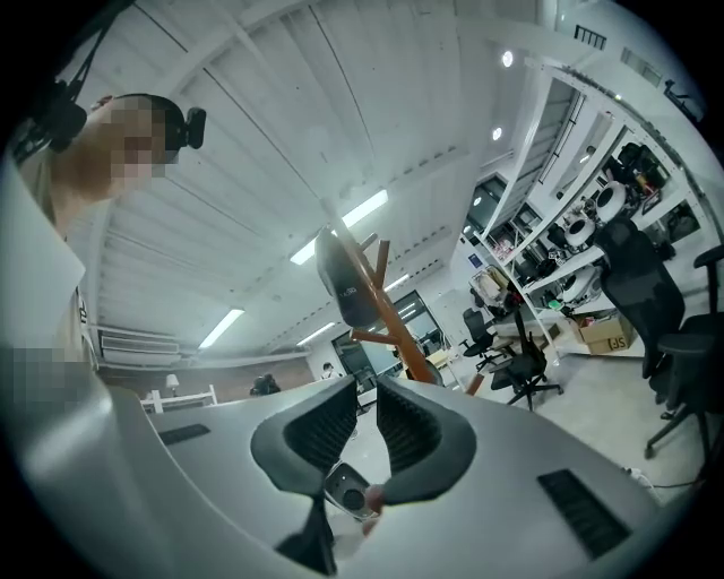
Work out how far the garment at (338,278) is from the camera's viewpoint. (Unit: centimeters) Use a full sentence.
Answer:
The estimated depth of the garment at (338,278) from the camera is 37.0cm.
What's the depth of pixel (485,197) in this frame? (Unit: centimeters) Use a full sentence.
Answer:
In camera coordinates, pixel (485,197) has a depth of 547.7cm.
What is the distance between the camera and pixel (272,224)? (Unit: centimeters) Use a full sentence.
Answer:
The camera is separated from pixel (272,224) by 158.8cm.
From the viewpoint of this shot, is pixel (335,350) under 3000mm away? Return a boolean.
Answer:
False
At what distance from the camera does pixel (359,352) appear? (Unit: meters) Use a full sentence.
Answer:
The distance between the lens and pixel (359,352) is 5.177m.
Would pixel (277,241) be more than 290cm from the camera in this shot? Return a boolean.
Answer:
False
